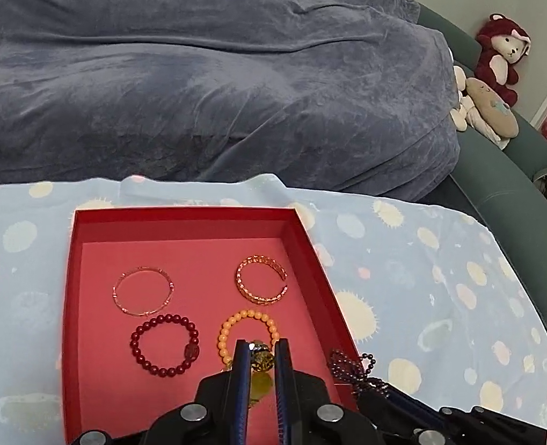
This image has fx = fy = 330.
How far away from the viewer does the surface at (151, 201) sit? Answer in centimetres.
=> 38.7 centimetres or so.
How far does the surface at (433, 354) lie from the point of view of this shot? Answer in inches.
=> Roughly 13.7 inches.
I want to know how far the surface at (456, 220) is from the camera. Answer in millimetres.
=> About 607 millimetres.
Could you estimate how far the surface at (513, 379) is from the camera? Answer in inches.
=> That's 13.9 inches.
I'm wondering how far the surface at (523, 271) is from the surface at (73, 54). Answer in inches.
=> The distance is about 60.4 inches.
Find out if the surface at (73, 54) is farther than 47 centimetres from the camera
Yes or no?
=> yes
